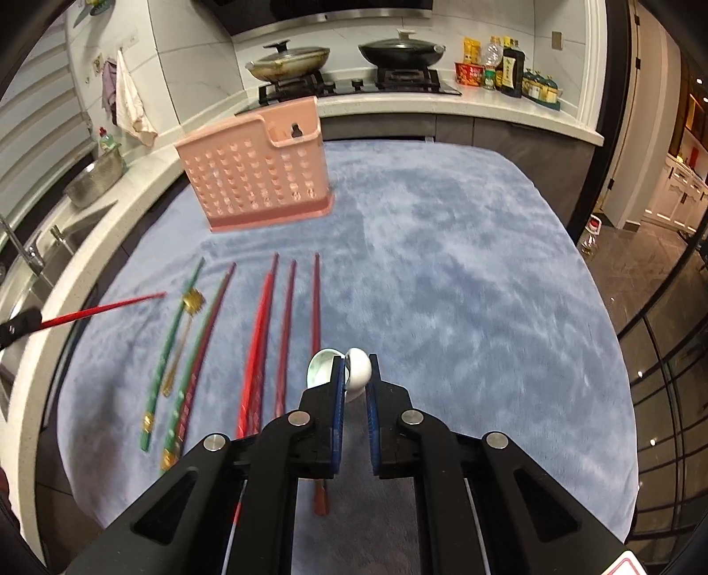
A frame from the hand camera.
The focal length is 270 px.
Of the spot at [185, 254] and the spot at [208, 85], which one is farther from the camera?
the spot at [208, 85]
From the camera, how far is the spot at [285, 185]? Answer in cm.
30.4 cm
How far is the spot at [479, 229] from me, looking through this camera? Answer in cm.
28.1 cm
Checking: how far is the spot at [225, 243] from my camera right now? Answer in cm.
33.1 cm
